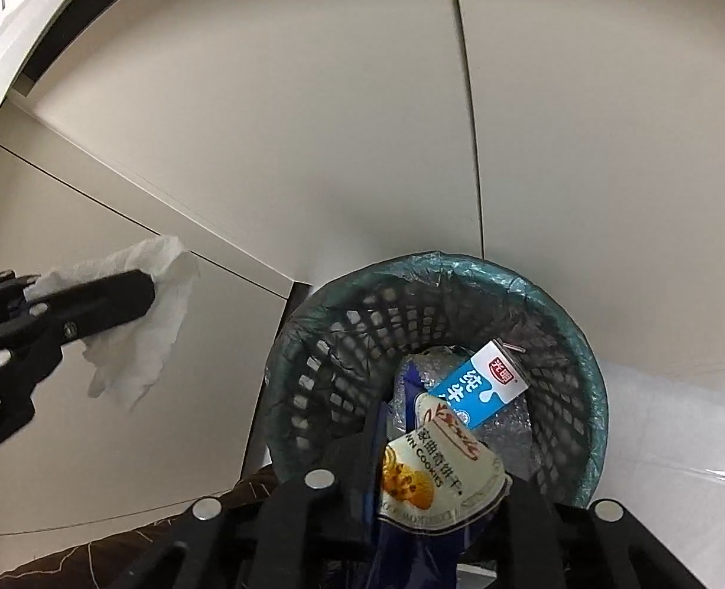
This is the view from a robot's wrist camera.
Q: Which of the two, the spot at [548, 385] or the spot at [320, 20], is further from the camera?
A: spot at [548, 385]
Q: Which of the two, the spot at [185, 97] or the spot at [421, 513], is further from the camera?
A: spot at [185, 97]
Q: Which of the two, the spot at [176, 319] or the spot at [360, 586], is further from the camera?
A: spot at [176, 319]
